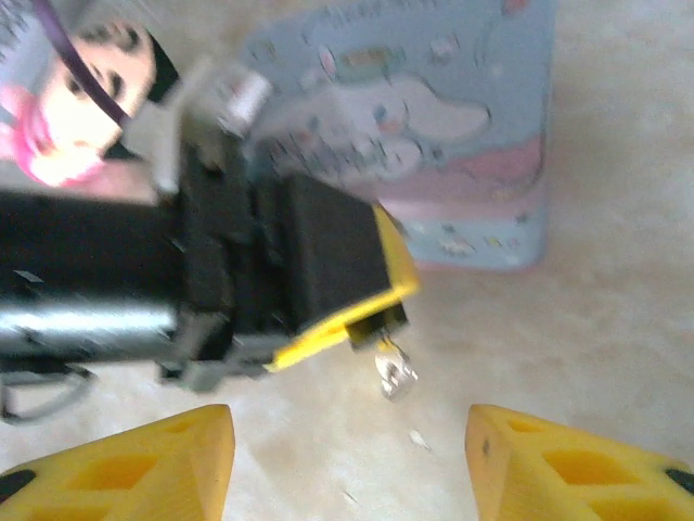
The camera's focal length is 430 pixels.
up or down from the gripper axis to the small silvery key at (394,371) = down
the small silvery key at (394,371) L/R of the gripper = right
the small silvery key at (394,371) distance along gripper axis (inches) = 4.0
